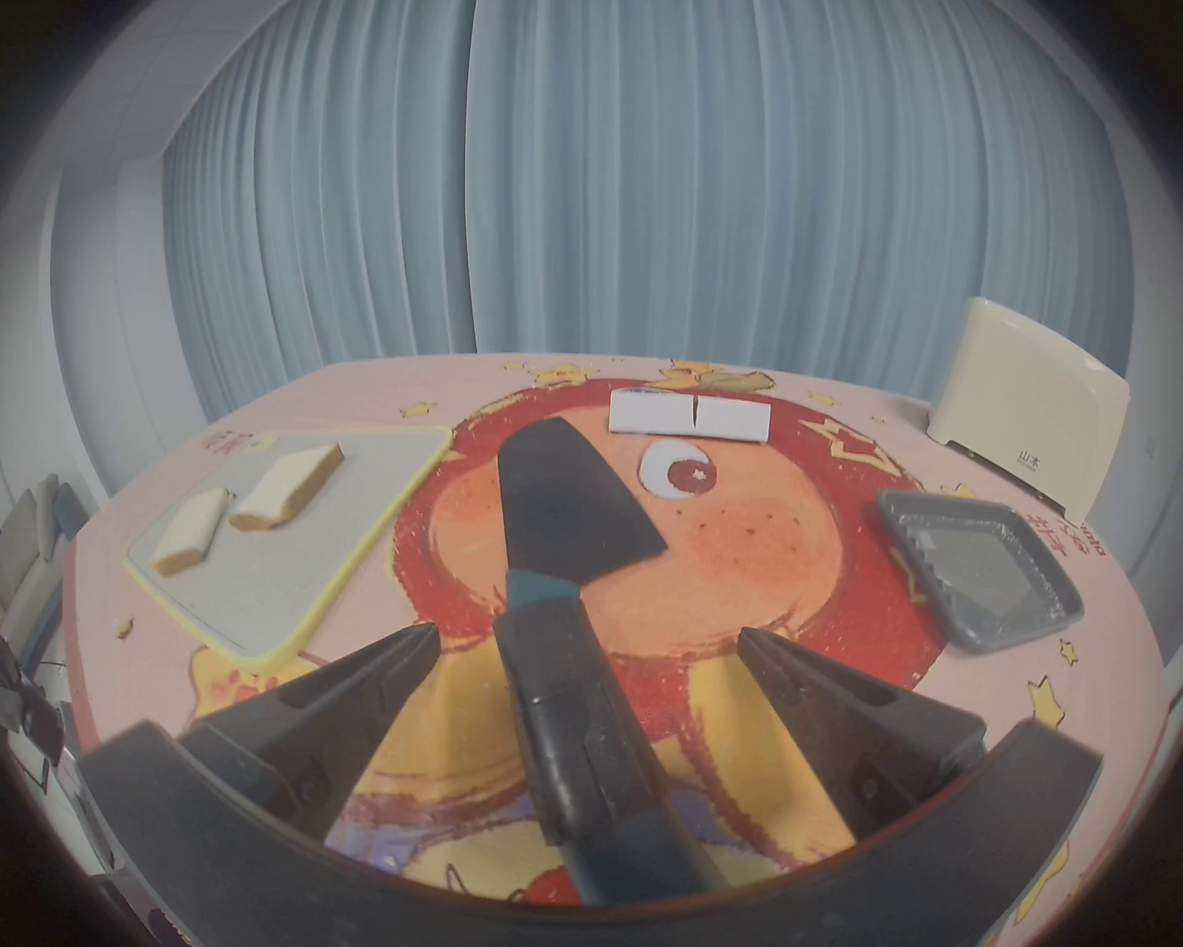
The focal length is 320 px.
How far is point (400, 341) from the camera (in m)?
1.024
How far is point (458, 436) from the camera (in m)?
0.230
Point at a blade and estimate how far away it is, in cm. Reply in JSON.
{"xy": [577, 524], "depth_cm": 15.1}
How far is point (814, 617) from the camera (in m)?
0.102
